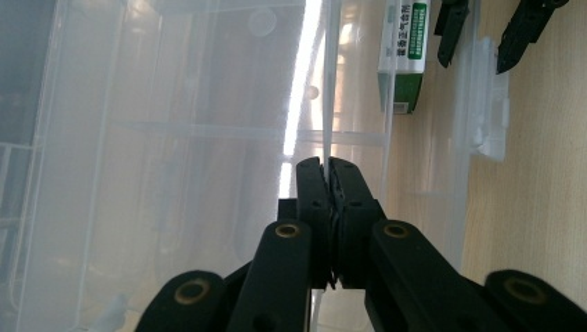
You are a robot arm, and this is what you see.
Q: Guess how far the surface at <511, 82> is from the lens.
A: ~249 mm
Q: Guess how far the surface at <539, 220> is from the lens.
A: ~234 mm
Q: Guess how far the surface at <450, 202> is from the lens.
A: ~168 mm
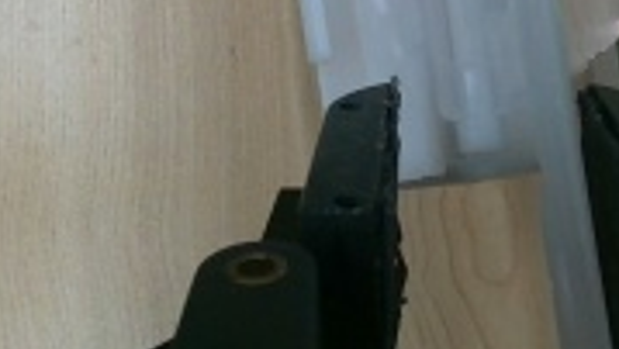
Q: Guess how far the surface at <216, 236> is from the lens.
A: ~186 mm
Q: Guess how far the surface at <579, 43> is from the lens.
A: ~168 mm
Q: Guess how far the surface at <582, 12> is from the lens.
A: ~167 mm
